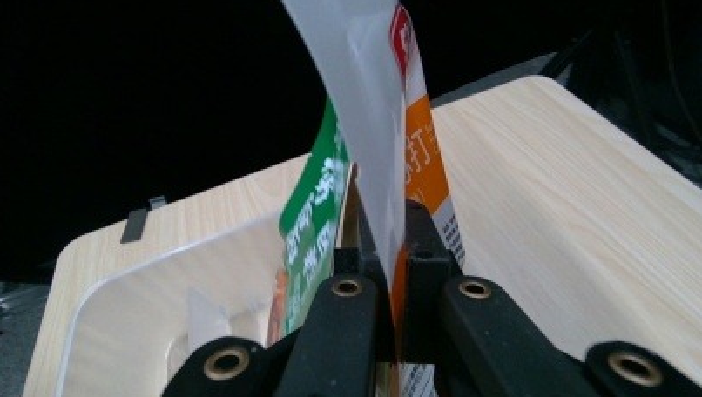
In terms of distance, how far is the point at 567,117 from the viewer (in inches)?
16.07

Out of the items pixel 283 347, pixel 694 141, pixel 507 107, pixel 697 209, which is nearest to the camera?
pixel 283 347

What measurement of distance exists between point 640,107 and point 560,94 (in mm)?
881

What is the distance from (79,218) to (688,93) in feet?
5.388

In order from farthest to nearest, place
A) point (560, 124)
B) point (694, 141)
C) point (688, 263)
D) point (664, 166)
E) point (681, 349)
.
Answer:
1. point (694, 141)
2. point (560, 124)
3. point (664, 166)
4. point (688, 263)
5. point (681, 349)

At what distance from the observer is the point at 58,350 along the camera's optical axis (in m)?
0.336

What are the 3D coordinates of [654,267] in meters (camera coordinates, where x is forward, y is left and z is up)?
(0.290, -0.234, -0.053)

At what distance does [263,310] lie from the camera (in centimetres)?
32.3

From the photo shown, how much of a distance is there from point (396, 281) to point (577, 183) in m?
0.342

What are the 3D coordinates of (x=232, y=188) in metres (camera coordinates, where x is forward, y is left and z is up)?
(0.432, 0.135, 0.011)

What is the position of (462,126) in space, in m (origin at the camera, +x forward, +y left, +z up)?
(0.429, -0.126, 0.082)

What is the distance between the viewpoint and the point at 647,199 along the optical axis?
32.8 cm

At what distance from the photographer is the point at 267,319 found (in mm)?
318

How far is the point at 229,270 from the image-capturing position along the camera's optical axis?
11.45 inches

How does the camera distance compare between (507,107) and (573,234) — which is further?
(507,107)

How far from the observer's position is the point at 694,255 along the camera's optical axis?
290 mm

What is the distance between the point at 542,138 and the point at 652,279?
6.66 inches

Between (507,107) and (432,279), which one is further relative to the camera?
(507,107)

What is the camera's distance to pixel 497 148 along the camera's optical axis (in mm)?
398

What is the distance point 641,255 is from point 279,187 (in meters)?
0.336

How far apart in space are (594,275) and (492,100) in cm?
23.6

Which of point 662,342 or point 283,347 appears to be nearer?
point 283,347

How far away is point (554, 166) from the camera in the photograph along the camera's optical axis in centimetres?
37.0
